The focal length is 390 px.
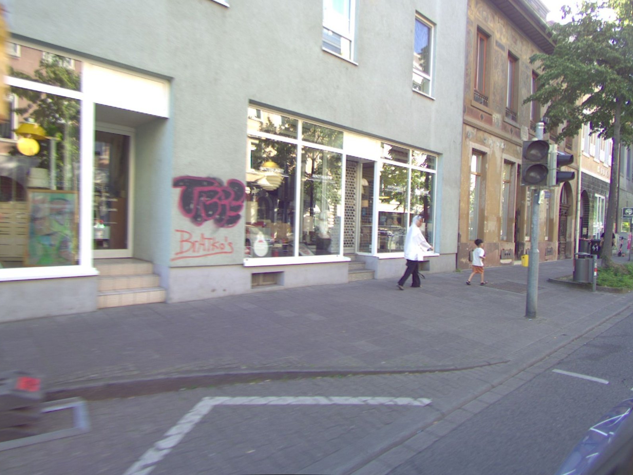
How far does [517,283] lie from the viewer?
10195 millimetres

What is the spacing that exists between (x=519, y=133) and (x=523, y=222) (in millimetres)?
3413

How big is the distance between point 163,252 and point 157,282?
471mm

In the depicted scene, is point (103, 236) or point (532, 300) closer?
point (103, 236)

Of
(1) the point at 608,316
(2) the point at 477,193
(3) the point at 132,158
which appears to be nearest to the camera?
(3) the point at 132,158

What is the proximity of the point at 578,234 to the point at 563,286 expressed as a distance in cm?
1343

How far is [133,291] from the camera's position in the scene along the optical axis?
217 inches

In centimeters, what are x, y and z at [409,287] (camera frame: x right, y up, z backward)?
(196, -103, -857)

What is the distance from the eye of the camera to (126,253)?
6835 millimetres

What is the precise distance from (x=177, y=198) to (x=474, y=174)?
33.4ft

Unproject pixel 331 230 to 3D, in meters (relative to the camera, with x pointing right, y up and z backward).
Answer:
(0.38, 0.16, -10.41)

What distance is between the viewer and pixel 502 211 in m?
14.6

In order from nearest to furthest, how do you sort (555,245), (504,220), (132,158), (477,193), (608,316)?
(132,158), (608,316), (477,193), (504,220), (555,245)

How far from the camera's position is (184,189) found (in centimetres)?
591

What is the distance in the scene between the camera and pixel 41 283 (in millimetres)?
4649

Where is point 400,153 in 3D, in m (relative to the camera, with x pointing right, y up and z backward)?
(2.31, 2.25, -11.08)

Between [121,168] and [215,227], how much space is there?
8.78 feet

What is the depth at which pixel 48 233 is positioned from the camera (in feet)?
16.6

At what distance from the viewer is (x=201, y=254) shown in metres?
6.14

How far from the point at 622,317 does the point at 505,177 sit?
26.1 ft

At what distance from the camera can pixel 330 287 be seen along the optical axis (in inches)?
306

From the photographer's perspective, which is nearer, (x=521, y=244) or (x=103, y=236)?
(x=103, y=236)

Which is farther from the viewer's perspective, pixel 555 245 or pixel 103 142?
pixel 555 245
